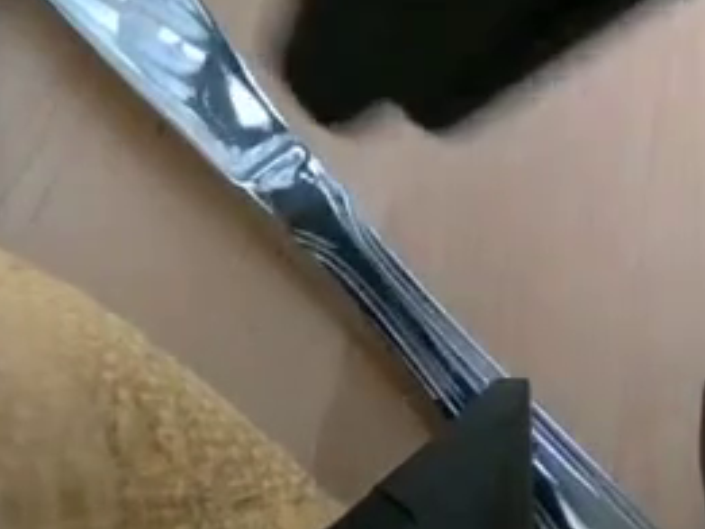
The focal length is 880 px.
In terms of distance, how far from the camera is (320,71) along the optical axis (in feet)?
0.275

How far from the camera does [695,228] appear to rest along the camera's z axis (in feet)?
0.516

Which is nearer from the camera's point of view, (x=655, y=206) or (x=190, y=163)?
(x=190, y=163)

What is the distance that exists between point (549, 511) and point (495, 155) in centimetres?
5.9

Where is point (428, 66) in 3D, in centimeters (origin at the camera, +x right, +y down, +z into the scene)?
(0.6, -1.7, 7.4)

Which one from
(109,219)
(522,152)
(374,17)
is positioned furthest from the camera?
(522,152)

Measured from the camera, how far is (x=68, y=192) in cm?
11.9

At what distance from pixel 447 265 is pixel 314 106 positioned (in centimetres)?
5.4

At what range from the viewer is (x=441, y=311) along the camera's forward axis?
0.129 metres

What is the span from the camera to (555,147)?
15.2cm

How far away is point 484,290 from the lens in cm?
13.6

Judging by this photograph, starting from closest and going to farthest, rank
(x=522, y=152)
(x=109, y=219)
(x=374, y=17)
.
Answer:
(x=374, y=17), (x=109, y=219), (x=522, y=152)

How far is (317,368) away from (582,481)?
0.142 ft

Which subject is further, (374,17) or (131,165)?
(131,165)

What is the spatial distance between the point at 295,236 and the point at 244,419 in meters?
0.027

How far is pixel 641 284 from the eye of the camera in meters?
0.147

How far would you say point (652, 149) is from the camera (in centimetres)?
16.1

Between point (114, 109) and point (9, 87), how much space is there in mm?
12

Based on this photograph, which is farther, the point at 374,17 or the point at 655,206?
the point at 655,206

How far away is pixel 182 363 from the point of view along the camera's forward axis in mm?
115

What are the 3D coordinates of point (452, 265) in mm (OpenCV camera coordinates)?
(16, 0, 135)

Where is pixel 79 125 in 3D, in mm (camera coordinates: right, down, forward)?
(-34, -18, 123)
